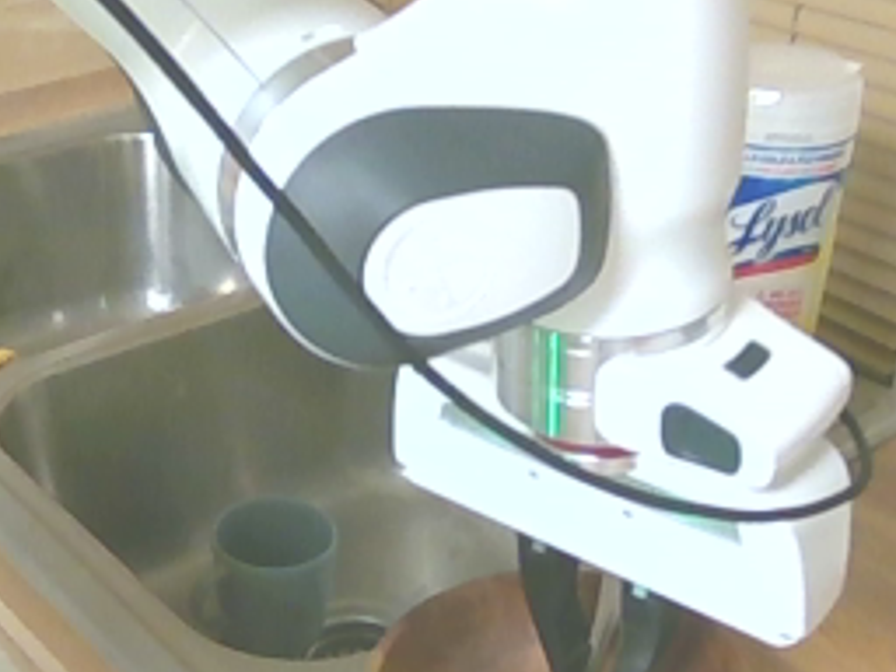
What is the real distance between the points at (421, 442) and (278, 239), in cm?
20.3
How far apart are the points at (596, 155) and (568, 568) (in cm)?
22.4
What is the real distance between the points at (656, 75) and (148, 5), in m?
0.171
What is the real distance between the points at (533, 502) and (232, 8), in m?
0.222
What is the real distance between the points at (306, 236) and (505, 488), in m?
0.200
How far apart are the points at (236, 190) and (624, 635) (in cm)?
26.1
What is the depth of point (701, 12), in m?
0.407
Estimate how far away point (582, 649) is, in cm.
63.4
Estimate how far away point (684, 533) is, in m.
0.515
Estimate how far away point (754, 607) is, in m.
0.510
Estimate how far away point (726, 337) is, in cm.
48.5
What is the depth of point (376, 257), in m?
0.399
